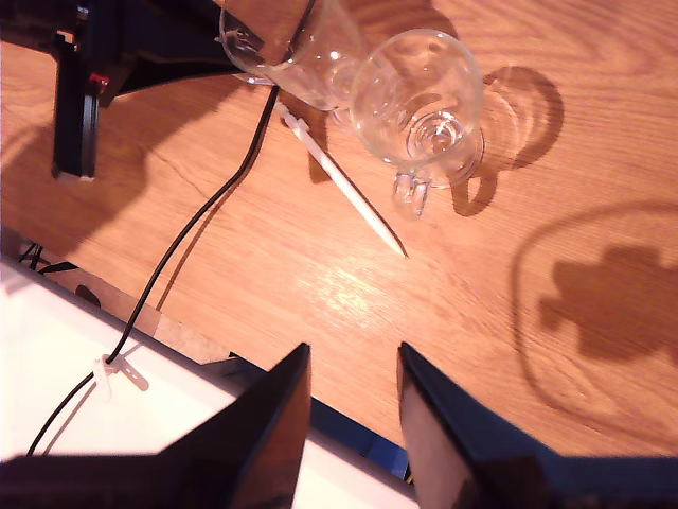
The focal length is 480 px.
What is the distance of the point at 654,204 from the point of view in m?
0.293

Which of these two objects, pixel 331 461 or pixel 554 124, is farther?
pixel 331 461

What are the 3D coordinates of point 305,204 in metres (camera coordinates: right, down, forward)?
(-0.030, -0.038, 0.363)

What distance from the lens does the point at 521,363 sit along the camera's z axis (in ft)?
1.037

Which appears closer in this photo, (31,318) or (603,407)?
(603,407)

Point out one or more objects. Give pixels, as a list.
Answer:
- black cable (184, 231)

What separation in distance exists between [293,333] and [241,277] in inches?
2.43

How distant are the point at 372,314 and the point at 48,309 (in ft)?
0.996

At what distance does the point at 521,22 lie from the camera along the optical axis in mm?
317

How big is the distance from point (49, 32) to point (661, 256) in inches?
13.43

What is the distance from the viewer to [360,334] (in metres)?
0.349

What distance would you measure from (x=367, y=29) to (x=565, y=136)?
15.7 cm

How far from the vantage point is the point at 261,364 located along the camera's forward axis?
37.3 centimetres

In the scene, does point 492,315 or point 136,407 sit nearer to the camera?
point 492,315

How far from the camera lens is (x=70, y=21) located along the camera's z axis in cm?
20.1

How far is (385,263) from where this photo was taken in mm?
344

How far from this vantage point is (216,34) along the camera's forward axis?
25.7 centimetres

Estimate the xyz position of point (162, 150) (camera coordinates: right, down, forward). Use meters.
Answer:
(-0.152, -0.087, 0.401)
